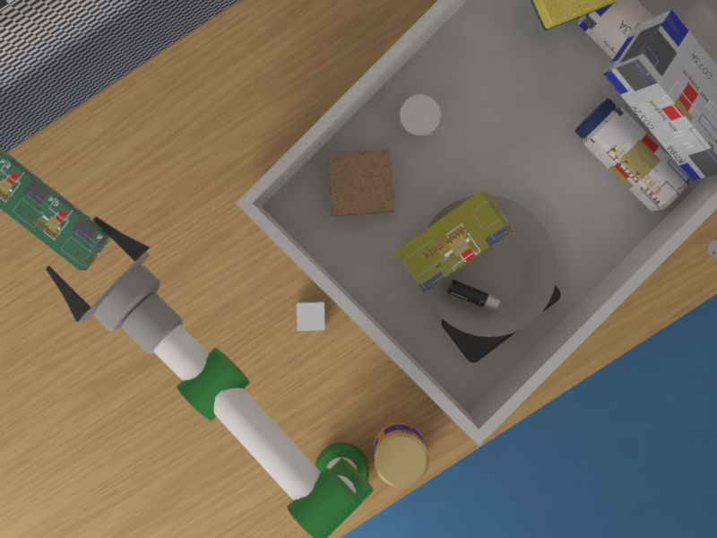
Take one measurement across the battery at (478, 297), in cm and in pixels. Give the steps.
Real size: about 6.5 cm
Edge pixels: (449, 285), (497, 305)
Size in the image = sqrt((497 - 449)^2 + (305 - 285)^2) = 52 px
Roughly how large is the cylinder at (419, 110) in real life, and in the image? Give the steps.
Real size: about 5.3 cm
Edge pixels: (419, 94), (419, 137)
Size in the image = 137 - 94 = 43 px
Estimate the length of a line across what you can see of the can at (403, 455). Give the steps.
Real size: about 6.4 cm
Edge pixels: (374, 455), (427, 455)
Size in the image = 427 - 374 = 53 px
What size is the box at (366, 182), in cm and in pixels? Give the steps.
Real size: about 7.7 cm
Edge pixels: (330, 185), (392, 180)
Size in the image = sqrt((392 - 330)^2 + (185 - 180)^2) = 62 px
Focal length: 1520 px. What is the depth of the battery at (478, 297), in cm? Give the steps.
Distance = focal length * real size / size in the image = 1520 * 6.5 / 52 = 190.0 cm
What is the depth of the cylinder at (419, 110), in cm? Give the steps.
Distance = focal length * real size / size in the image = 1520 * 5.3 / 43 = 187.3 cm
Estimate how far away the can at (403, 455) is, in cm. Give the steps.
Distance = focal length * real size / size in the image = 1520 * 6.4 / 53 = 183.5 cm
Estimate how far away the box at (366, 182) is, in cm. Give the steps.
Distance = focal length * real size / size in the image = 1520 * 7.7 / 62 = 188.8 cm
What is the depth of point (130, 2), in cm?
199.3
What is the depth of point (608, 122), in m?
1.874
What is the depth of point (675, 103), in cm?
177.8
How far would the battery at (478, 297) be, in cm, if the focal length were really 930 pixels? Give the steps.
Distance = focal length * real size / size in the image = 930 * 6.5 / 52 = 116.2 cm
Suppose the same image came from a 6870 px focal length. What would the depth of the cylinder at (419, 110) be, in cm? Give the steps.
Distance = focal length * real size / size in the image = 6870 * 5.3 / 43 = 846.8 cm
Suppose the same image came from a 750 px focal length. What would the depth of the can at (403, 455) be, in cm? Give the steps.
Distance = focal length * real size / size in the image = 750 * 6.4 / 53 = 90.6 cm
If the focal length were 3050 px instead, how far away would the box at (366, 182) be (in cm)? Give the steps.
Distance = focal length * real size / size in the image = 3050 * 7.7 / 62 = 378.8 cm
